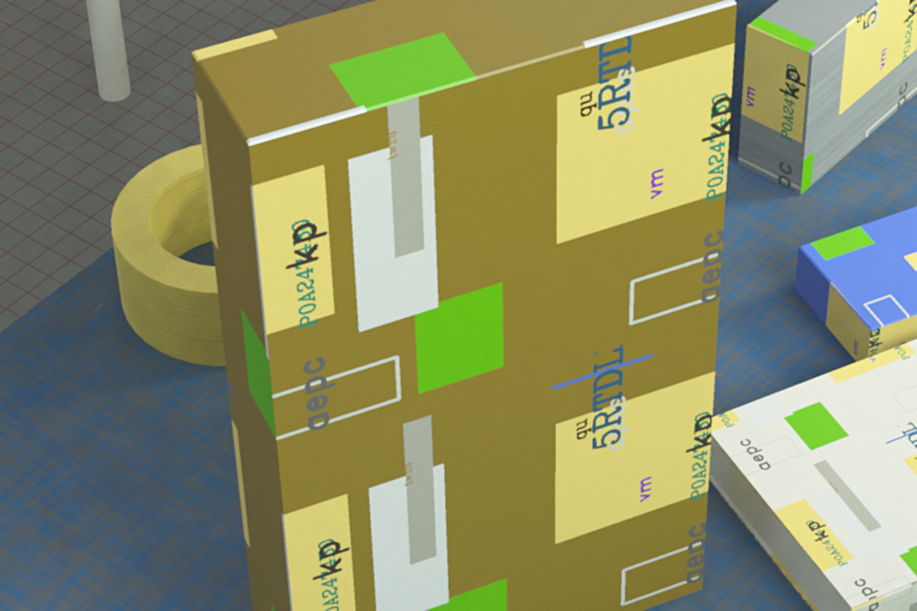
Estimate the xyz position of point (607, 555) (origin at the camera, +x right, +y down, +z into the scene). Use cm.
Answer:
(6.3, 10.6, 116.3)

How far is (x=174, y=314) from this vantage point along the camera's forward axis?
1.302 metres

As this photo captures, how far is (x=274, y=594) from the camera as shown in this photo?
1125 mm

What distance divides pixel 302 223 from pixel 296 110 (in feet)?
0.144

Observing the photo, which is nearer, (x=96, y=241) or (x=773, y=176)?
(x=773, y=176)

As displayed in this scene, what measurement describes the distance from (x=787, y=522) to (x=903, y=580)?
2.27 inches

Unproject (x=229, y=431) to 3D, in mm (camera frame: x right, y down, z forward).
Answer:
(-107, 59, 1286)

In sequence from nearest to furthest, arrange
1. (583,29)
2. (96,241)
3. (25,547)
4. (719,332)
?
1. (583,29)
2. (25,547)
3. (719,332)
4. (96,241)

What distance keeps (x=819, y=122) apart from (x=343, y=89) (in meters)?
0.477

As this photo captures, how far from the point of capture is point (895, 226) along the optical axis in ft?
4.390

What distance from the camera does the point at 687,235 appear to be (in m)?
1.057

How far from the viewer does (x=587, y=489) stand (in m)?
1.130

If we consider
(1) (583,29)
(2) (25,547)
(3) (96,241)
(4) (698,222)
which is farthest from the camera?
(3) (96,241)

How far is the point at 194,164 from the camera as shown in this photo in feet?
4.443

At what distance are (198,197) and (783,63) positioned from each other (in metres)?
0.297

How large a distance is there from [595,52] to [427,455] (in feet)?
0.619

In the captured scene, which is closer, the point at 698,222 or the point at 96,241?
the point at 698,222

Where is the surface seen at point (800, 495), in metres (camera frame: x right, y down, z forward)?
(0.151, 0.084, 1.207)

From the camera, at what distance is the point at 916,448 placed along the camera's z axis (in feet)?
4.025

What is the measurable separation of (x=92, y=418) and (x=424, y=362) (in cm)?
30.1

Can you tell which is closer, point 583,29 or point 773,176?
point 583,29

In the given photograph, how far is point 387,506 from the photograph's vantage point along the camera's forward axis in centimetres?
108.4

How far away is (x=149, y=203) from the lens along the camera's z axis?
1.333 m
